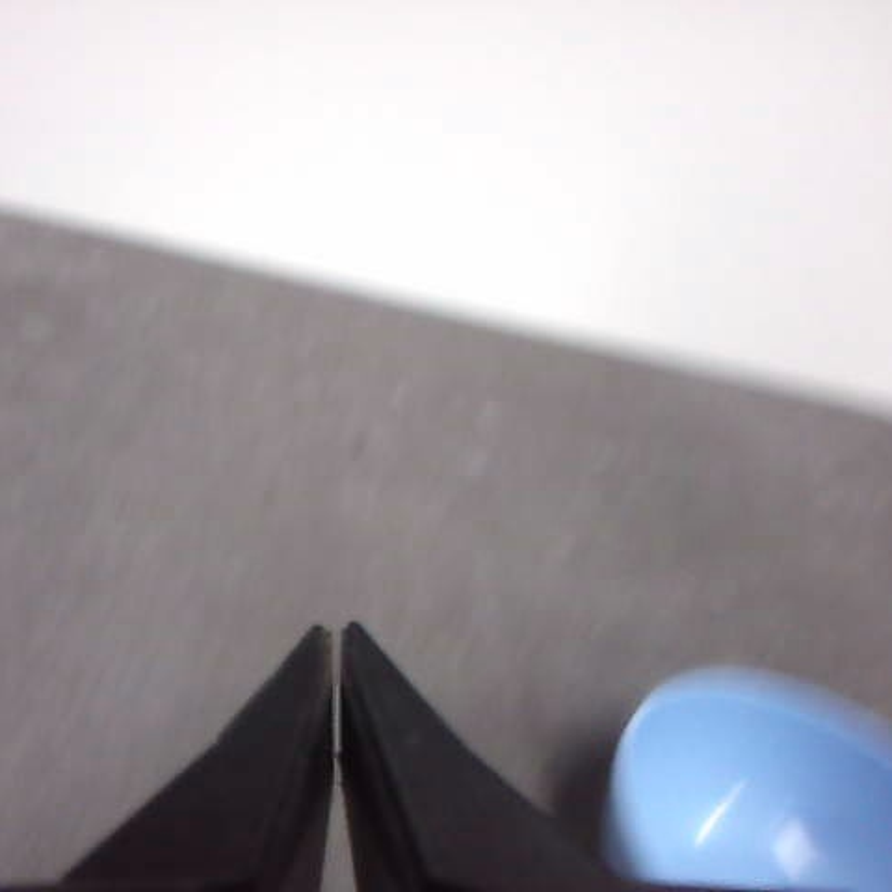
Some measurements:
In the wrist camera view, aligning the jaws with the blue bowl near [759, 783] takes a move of 15.5 cm right and 15.5 cm down.
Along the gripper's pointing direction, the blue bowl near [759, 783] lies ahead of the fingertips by 14.5 cm.
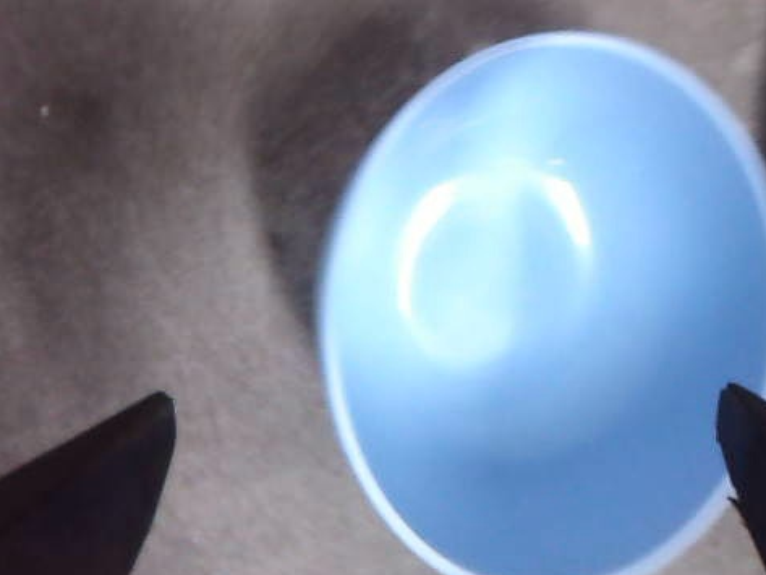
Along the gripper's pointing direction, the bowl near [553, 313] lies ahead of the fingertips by 10.7 cm.
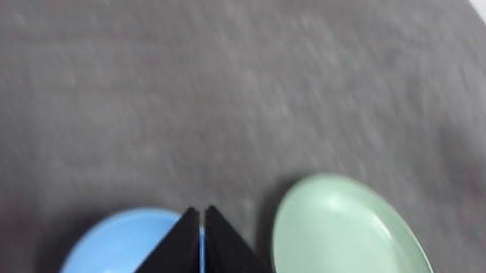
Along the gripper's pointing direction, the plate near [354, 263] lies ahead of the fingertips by 29.1 cm.
